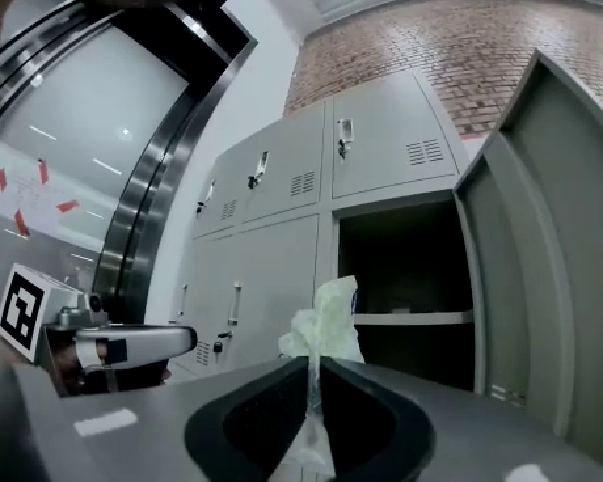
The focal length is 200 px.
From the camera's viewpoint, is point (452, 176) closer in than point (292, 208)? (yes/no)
Yes.
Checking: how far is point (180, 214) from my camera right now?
Close to 0.745 meters.
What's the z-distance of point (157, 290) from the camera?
0.621 meters.
